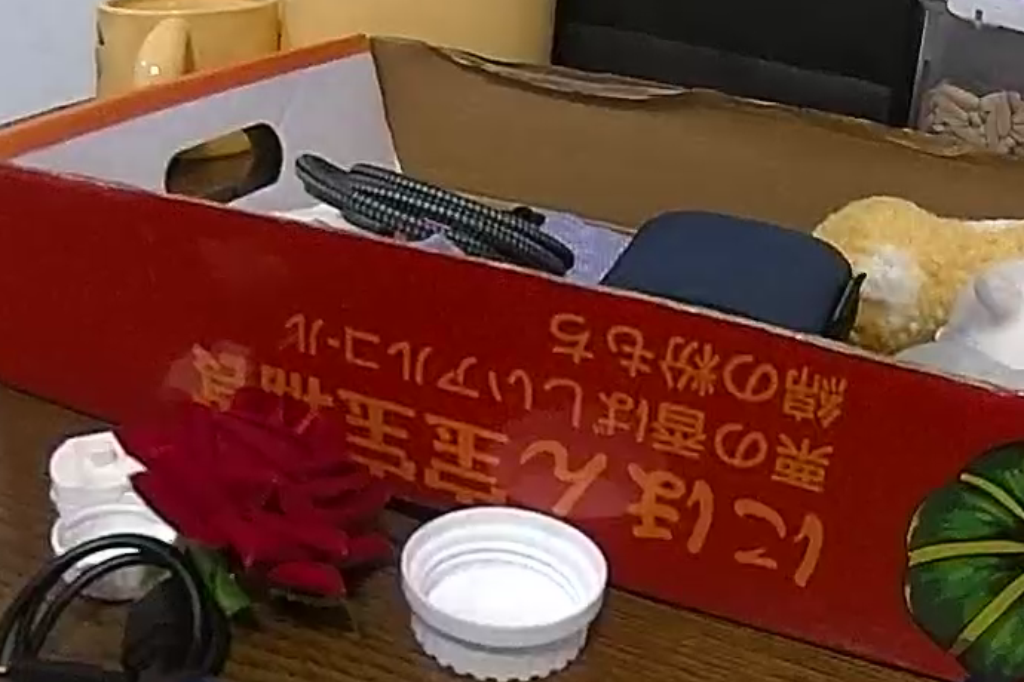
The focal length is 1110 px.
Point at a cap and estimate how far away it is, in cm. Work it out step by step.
Location: (500, 586)
Edge pixels: (405, 594), (604, 594)
Apparent size = 604 - 405 = 199 px
True size ~ 3.9 cm
Distance = focal length * true size / apparent size = 1110 * 3.9 / 199 = 21.8 cm
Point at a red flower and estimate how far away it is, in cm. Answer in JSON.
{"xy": [254, 479], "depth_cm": 20.9}
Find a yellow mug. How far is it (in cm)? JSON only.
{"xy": [171, 31], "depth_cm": 45.8}
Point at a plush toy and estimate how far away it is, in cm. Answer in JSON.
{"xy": [1012, 306], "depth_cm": 27.0}
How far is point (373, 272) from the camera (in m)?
0.225
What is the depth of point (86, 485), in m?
0.239
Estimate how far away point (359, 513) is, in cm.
22.4
